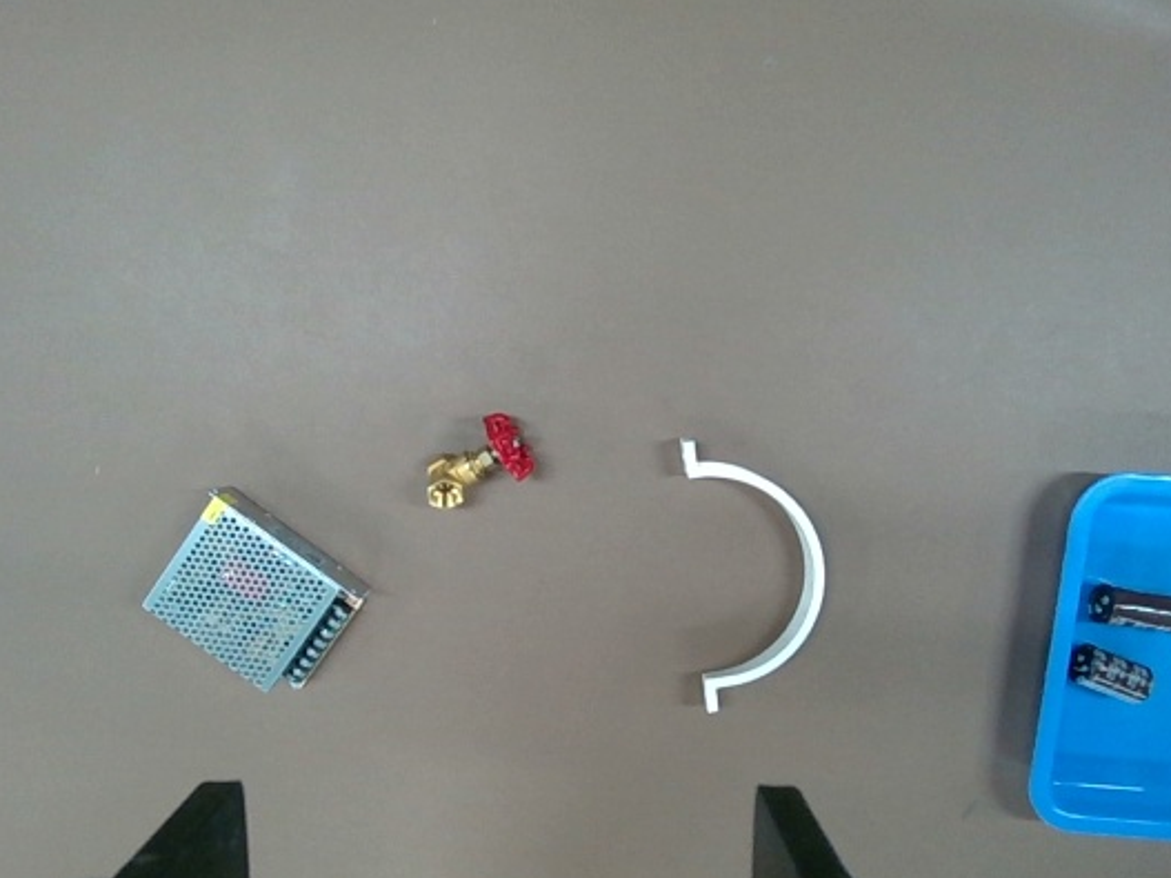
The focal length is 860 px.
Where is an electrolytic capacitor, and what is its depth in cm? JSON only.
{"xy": [1112, 603], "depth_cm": 60.1}
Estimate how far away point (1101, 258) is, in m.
0.598
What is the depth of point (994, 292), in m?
0.603
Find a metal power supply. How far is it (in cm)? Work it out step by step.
Position in the image: (258, 596)
Edge pixels: (183, 544), (329, 646)
Span in the image = sqrt((329 - 183)**2 + (646 - 544)**2) = 178 px
Physical span ~ 12.5 cm
Distance from the camera = focal length * physical span / span in the image = 860 * 12.5 / 178 = 60.4 cm
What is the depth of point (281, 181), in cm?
60.5
